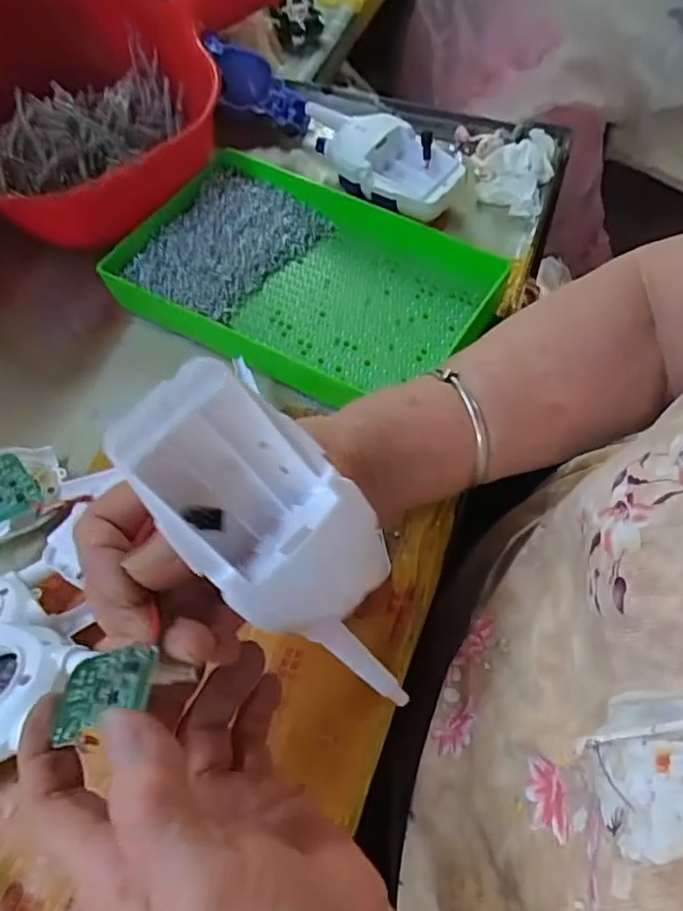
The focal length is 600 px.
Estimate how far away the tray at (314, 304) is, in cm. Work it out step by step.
Edge pixels: (143, 222), (459, 349)
True size ≈ 23.6 cm
Apparent size = √((459 − 143)² + (349 − 222)²) = 341 px
Depth = focal length × true size / apparent size = 600 × 23.6 / 341 = 41.5 cm
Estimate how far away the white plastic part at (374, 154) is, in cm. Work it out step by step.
Edge pixels: (304, 108), (464, 177)
True size ≈ 13.5 cm
Apparent size = √((464 − 304)² + (177 − 108)²) = 174 px
Depth = focal length × true size / apparent size = 600 × 13.5 / 174 = 46.6 cm
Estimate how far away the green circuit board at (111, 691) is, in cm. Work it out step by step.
Edge pixels: (54, 717), (159, 659)
True size ≈ 4.2 cm
Apparent size = √((159 − 54)² + (717 − 659)²) = 120 px
Depth = focal length × true size / apparent size = 600 × 4.2 / 120 = 21.0 cm
